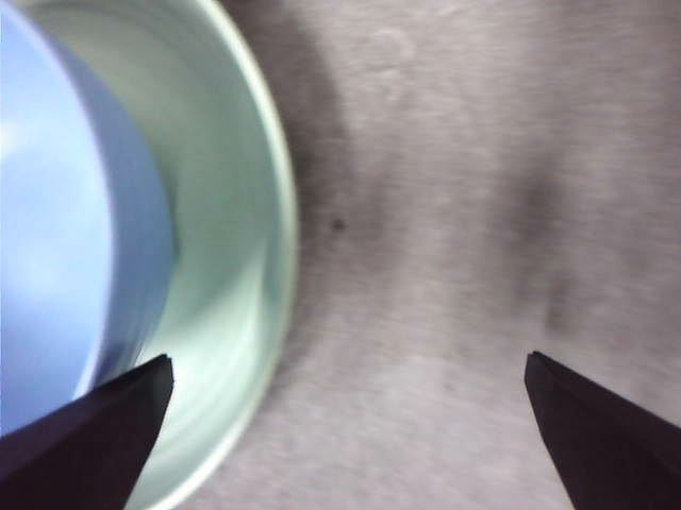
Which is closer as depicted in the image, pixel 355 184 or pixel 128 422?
pixel 128 422

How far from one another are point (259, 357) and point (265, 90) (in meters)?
0.075

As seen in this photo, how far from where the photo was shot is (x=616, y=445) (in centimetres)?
8.7

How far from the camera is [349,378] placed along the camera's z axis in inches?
5.96

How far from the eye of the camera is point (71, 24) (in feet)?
0.554

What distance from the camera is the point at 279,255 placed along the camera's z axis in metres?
0.147

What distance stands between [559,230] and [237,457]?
0.411 ft

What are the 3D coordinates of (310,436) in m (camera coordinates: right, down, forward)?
(-0.013, 0.059, 0.155)

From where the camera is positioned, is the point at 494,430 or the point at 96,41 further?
the point at 96,41

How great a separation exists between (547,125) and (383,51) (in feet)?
0.174

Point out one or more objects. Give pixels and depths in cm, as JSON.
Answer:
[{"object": "bowl", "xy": [54, 213], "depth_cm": 16.4}]

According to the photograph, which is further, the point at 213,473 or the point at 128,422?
the point at 213,473

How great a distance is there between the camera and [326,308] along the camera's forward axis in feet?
0.500

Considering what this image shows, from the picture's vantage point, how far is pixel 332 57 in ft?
0.490

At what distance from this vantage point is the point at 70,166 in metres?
0.161

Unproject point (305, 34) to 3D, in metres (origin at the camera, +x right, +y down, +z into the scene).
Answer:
(-0.013, -0.069, 0.151)

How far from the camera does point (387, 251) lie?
5.79 inches

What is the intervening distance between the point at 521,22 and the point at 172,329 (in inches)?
5.73
